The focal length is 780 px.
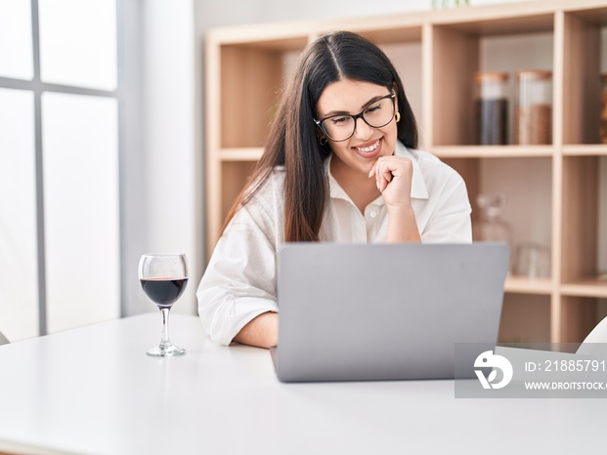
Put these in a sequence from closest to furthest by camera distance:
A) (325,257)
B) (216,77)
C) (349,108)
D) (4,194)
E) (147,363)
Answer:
(325,257)
(147,363)
(349,108)
(4,194)
(216,77)

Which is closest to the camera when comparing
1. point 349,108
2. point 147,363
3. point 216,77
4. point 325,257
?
point 325,257

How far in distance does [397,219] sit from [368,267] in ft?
2.00

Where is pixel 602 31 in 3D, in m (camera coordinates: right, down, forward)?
(1.13, -0.74, 2.94)

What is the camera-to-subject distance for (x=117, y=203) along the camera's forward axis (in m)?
3.39

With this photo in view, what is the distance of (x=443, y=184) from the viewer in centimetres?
197

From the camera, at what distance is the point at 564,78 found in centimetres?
267

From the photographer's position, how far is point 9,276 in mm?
2820

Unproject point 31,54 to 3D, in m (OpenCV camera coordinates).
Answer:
(-1.02, -0.65, 2.90)

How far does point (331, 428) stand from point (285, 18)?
9.33 feet

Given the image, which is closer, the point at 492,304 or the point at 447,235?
the point at 492,304

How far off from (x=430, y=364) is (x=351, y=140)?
0.75 meters

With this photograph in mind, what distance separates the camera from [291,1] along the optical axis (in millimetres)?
3543

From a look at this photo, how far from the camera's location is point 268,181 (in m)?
1.92

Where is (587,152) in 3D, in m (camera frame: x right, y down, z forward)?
(0.96, -0.25, 2.63)

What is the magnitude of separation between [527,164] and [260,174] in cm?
154

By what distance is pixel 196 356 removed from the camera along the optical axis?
142 cm

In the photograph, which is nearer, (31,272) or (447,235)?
(447,235)

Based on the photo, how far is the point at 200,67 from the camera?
3.36 meters

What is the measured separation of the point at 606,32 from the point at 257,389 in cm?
234

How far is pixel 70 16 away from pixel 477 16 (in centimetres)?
158

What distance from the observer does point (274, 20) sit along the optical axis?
3.60 metres

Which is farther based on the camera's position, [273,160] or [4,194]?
[4,194]
